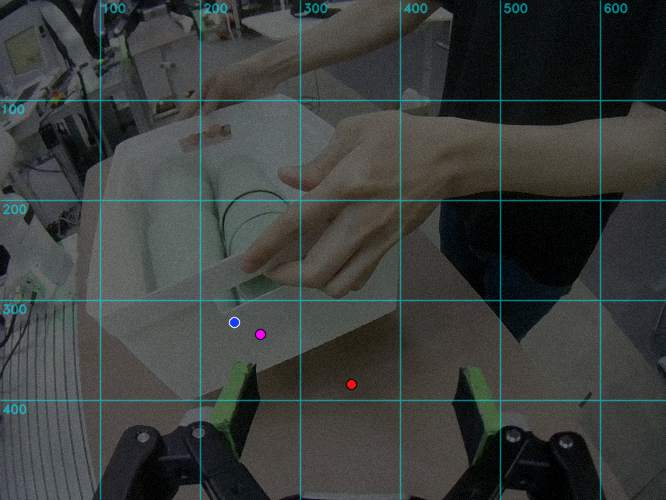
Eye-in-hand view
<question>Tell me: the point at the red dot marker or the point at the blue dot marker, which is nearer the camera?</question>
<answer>point at the blue dot marker</answer>
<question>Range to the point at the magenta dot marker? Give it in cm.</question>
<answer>31.5</answer>
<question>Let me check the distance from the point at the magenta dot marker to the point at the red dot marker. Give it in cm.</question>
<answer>18.7</answer>
